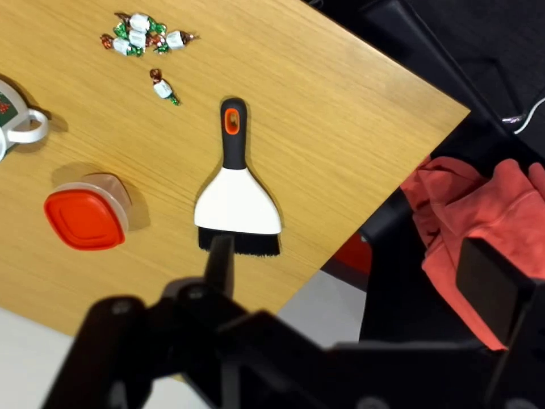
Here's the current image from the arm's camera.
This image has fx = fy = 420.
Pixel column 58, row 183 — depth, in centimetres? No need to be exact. 71 centimetres.
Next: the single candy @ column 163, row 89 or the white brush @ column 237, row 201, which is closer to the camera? The single candy.
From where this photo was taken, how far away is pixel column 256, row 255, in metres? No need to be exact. 0.75 metres.
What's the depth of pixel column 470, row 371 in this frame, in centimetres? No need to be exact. 9 centimetres.
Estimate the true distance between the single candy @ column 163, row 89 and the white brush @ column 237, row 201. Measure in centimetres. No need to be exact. 21 centimetres.
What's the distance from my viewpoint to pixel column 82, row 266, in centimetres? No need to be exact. 84 centimetres.
